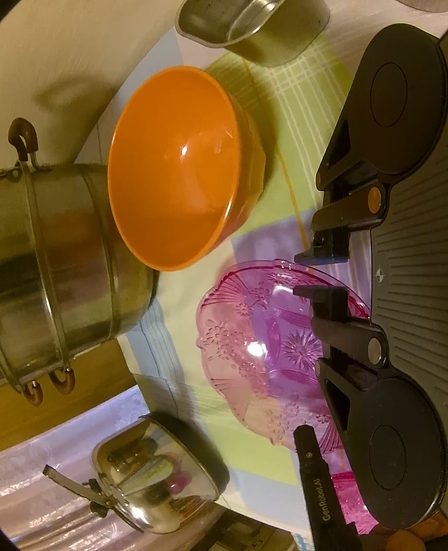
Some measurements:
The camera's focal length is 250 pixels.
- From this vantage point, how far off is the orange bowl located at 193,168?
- Judging by eye, the orange bowl located at 193,168 is 22.4 cm from the camera.
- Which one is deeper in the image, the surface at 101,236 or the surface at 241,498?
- Of the surface at 241,498 and the surface at 101,236, the camera is farther from the surface at 241,498.
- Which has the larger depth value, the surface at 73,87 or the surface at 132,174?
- As for the surface at 73,87 and the surface at 132,174, the farther away is the surface at 73,87.
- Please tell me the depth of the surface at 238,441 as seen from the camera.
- The surface at 238,441 has a depth from the camera of 32.3 cm.
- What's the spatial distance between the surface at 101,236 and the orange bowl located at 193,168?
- The vector from the surface at 101,236 to the orange bowl located at 193,168 has a length of 11.5 cm.
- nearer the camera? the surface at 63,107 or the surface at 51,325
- Comparing the surface at 63,107 and the surface at 51,325, the smaller distance from the camera belongs to the surface at 51,325.
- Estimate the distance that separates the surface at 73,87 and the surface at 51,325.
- A straight line from the surface at 73,87 to the surface at 51,325 would be 34.0 cm long.
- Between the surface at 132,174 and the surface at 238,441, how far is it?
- The segment joining the surface at 238,441 and the surface at 132,174 has a length of 36.6 cm.
